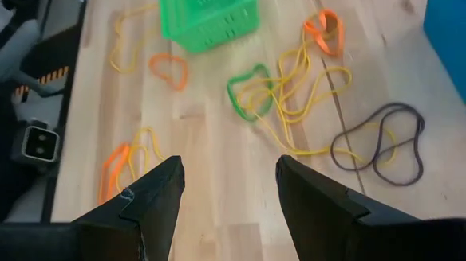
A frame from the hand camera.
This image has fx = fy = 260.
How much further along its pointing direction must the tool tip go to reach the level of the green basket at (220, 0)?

28.7 cm

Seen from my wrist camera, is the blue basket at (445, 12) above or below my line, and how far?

up: 6.6 cm

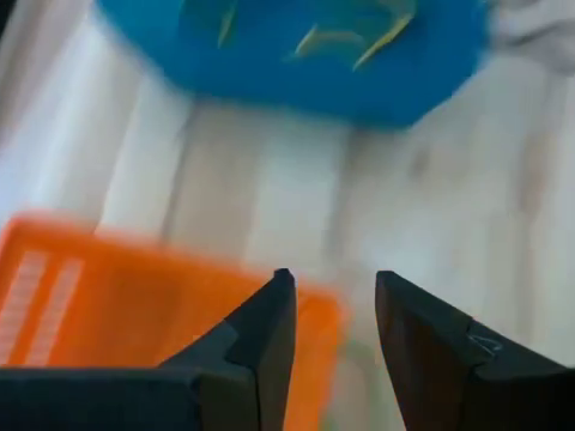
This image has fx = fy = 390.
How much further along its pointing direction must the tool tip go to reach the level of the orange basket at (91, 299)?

8.8 cm

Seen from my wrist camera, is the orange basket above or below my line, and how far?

down: 5.9 cm

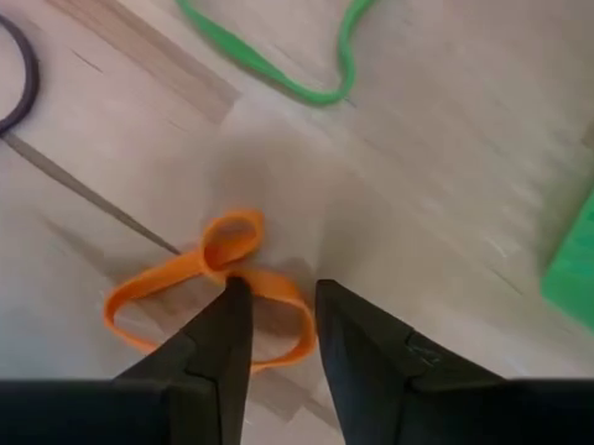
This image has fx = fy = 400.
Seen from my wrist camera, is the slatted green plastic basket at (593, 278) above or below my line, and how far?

up: 1.3 cm

